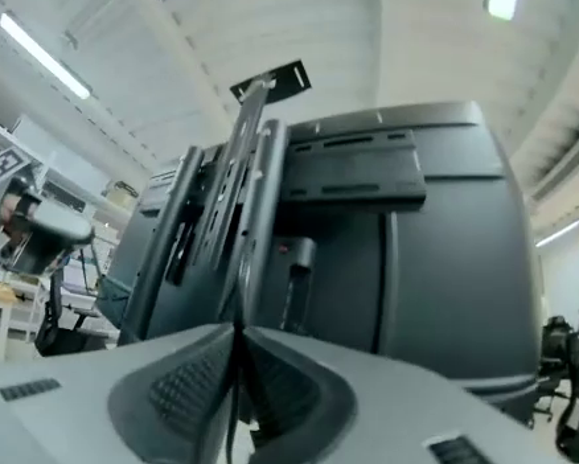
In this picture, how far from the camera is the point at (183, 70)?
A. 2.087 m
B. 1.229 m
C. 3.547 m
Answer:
B.
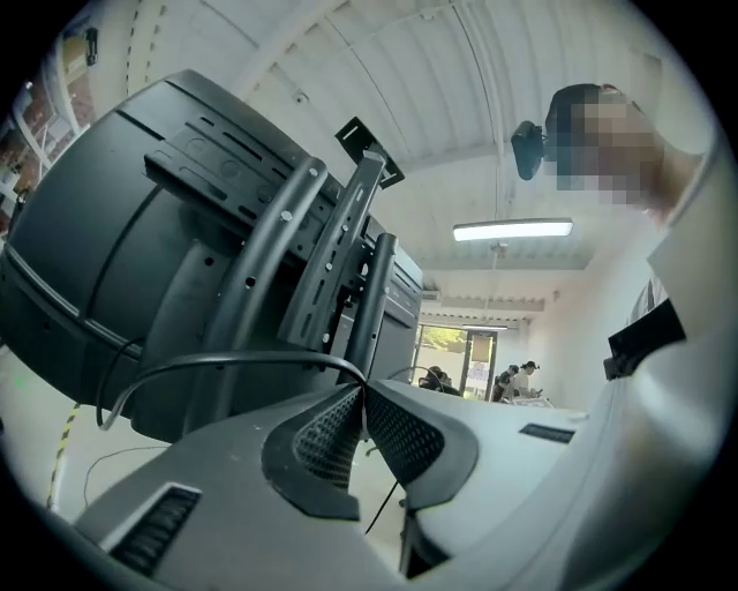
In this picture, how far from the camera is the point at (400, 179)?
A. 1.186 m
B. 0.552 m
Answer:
B.
